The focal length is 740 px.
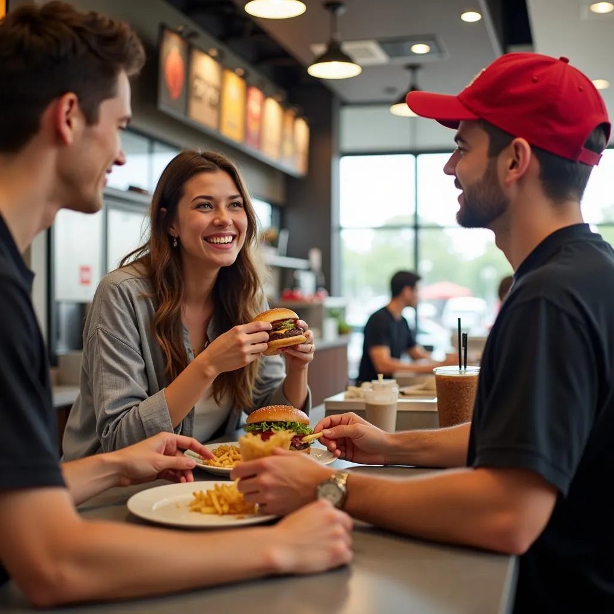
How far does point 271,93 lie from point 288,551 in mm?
7477

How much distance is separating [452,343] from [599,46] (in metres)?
3.12

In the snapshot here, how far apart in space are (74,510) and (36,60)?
646 mm

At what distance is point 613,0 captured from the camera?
5.20 metres

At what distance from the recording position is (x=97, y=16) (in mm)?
1160

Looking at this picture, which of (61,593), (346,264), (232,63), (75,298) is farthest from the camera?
(346,264)

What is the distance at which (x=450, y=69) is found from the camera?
770 centimetres

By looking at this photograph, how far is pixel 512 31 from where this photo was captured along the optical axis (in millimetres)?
7703

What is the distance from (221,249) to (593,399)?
150 centimetres

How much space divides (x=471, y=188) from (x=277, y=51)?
7.15 metres

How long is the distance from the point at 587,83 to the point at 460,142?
255mm

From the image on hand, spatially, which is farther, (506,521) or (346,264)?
(346,264)

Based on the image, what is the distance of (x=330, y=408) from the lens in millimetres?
2725

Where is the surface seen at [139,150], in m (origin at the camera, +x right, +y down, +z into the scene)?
(-1.33, -1.24, 5.85)

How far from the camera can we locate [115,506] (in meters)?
1.45

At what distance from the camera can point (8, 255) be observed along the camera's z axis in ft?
3.46

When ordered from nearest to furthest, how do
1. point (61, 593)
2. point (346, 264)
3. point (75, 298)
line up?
point (61, 593) → point (75, 298) → point (346, 264)

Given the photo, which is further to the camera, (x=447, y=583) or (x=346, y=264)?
(x=346, y=264)

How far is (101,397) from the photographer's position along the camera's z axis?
1981mm

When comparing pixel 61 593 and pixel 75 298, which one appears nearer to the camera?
pixel 61 593

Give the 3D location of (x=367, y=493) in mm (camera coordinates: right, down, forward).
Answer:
(107, 327, 1293)

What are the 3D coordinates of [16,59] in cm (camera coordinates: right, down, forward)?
(-42, -36, 107)

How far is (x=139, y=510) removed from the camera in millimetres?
1316
